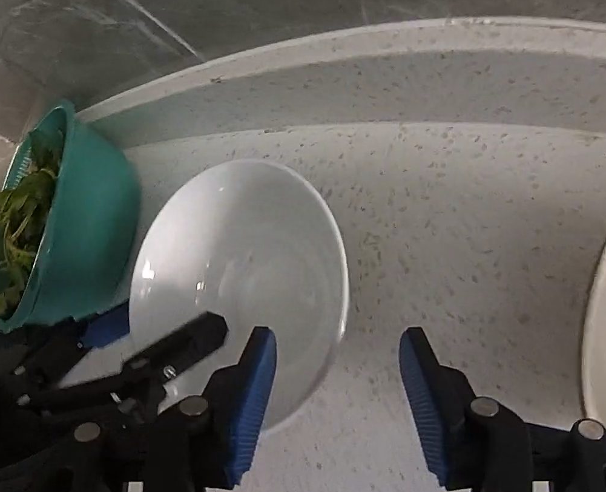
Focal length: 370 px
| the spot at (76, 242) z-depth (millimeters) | 227 |
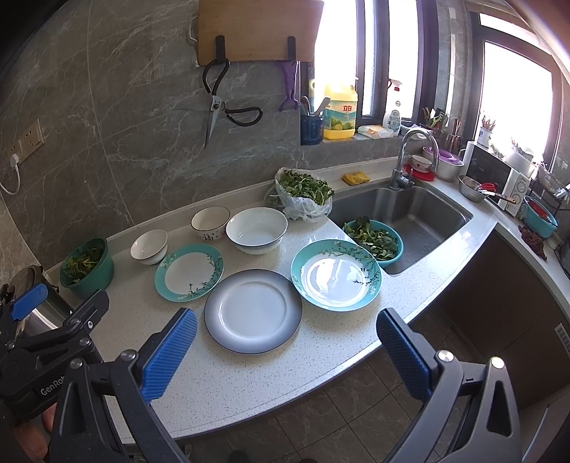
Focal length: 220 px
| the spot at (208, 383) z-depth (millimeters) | 333 |
